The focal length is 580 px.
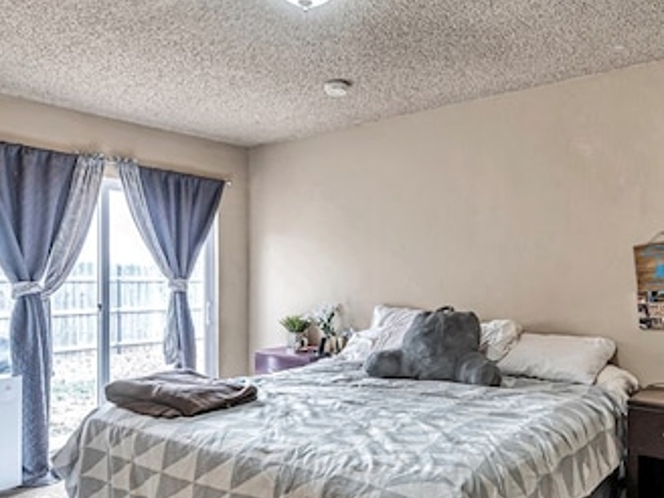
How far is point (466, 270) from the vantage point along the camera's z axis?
3.73 meters

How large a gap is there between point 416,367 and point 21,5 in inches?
95.8

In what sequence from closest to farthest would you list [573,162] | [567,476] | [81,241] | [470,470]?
[470,470] < [567,476] < [573,162] < [81,241]

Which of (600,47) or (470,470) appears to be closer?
(470,470)

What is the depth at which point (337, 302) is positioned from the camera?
177 inches

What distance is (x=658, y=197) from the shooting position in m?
2.87

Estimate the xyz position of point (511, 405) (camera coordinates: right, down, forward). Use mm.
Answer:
(782, 683, 2398)

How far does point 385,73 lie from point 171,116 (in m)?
1.76

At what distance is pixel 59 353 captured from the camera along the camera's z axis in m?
4.23

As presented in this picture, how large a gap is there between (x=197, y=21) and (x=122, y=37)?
451mm

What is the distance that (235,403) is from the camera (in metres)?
2.54

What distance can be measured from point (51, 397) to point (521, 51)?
3.65m

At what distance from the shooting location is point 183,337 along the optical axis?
15.3 ft

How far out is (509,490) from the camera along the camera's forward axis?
1713 mm

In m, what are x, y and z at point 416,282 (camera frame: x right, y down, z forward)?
(0.60, 0.24, 4.00)

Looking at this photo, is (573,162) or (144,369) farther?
(144,369)

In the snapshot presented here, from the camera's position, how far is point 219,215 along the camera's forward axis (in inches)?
200

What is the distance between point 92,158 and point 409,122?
220 cm

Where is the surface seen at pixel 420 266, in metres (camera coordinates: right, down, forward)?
(0.63, 0.13, 3.98)

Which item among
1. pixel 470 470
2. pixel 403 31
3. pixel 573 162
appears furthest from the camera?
pixel 573 162

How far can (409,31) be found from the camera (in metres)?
2.72

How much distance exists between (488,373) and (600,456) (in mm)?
679

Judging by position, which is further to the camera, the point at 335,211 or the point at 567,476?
the point at 335,211
